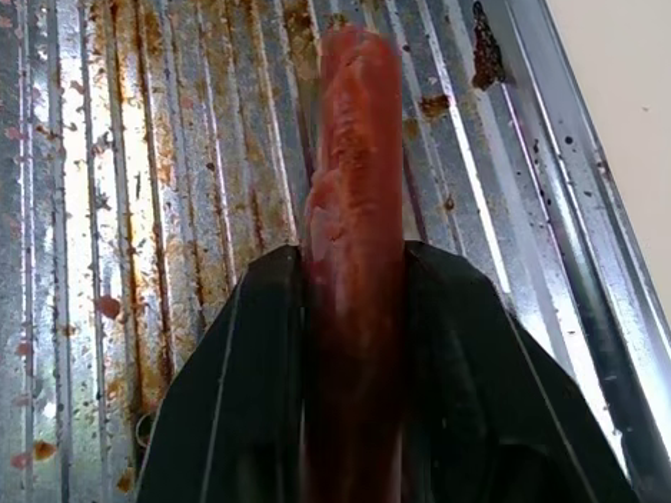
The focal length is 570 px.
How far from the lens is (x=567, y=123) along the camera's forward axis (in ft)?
0.388

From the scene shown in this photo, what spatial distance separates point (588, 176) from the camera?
11.6cm

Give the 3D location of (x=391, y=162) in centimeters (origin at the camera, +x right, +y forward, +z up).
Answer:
(0.9, 9.6, 1.5)

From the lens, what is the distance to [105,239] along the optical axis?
11.0 cm

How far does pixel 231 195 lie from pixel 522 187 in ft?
0.193

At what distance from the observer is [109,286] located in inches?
4.24

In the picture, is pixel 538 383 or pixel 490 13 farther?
pixel 490 13

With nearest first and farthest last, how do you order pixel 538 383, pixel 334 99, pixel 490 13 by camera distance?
pixel 538 383, pixel 334 99, pixel 490 13

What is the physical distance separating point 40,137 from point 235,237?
46 mm

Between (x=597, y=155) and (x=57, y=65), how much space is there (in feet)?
0.380

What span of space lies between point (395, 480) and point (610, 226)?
0.217 feet

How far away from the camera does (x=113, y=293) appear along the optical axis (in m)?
0.107

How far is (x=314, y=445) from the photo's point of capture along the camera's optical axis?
84 mm

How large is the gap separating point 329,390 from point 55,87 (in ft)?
0.285

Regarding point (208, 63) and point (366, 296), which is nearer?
point (366, 296)

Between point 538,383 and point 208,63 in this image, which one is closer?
point 538,383

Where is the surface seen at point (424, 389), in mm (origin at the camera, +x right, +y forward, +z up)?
(12, 78, -19)

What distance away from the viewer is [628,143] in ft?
0.393

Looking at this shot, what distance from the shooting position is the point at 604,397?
0.338 feet

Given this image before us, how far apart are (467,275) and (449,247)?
3.0 centimetres

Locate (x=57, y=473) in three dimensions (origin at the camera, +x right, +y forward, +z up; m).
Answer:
(-0.048, 0.100, -0.039)

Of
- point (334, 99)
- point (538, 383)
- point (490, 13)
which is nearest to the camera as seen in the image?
point (538, 383)

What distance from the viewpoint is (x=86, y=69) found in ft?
0.387
